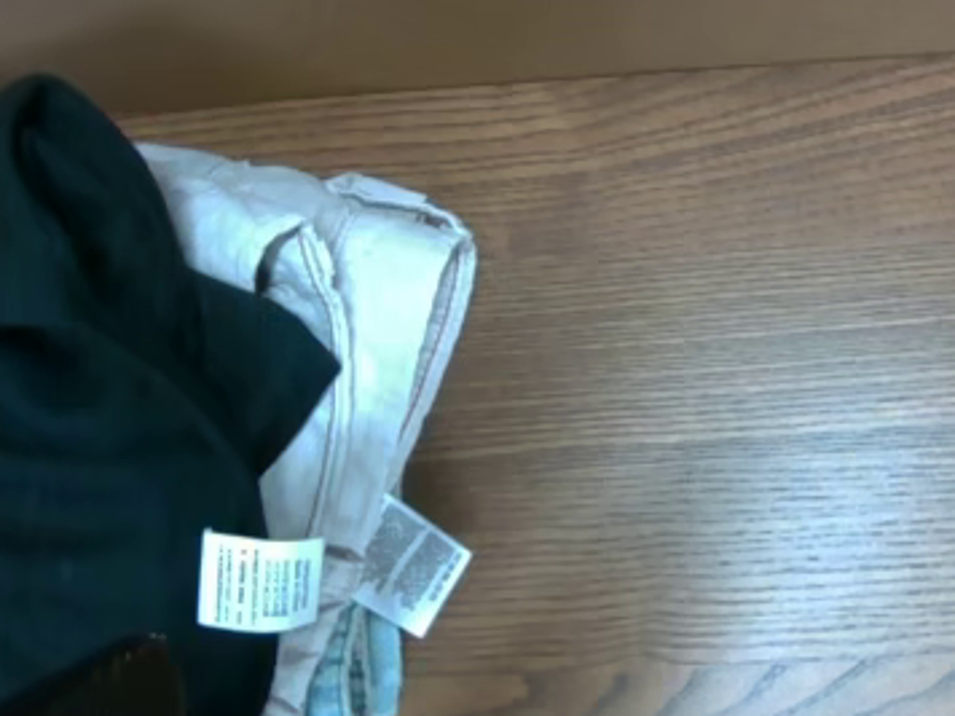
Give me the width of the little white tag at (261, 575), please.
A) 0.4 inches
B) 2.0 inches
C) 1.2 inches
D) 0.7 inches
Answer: C
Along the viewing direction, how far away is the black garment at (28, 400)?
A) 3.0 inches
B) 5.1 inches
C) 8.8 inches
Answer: C
